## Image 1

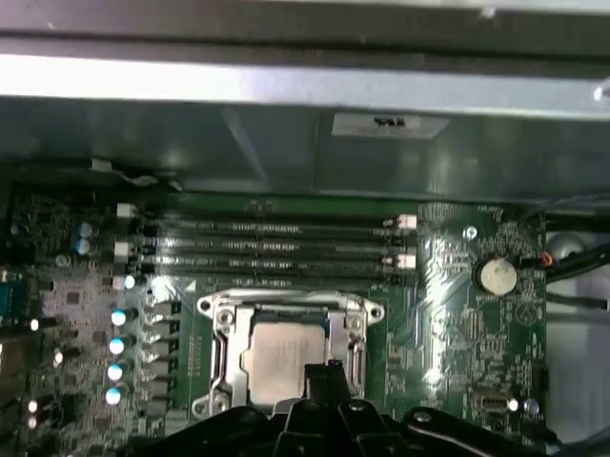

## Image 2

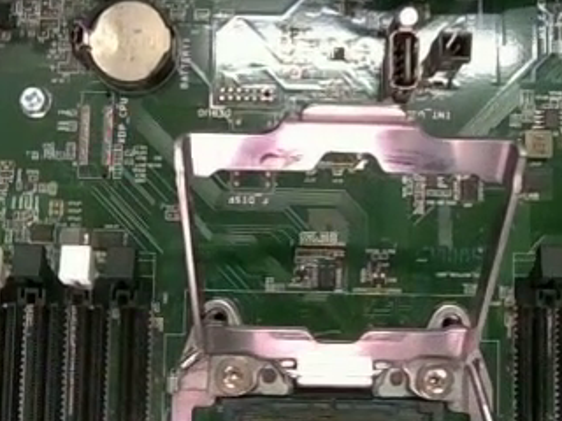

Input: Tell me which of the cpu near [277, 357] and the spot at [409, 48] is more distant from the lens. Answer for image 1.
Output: The cpu near [277, 357]
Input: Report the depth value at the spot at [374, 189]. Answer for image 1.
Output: 190 mm
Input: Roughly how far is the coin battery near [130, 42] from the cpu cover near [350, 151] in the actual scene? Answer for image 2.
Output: 59 mm
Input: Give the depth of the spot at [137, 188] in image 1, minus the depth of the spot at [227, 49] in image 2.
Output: 35 mm
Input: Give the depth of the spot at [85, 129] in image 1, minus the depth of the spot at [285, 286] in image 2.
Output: -46 mm
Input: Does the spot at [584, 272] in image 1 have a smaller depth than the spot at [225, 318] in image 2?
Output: No
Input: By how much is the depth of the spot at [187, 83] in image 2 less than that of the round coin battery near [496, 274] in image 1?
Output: 32 mm
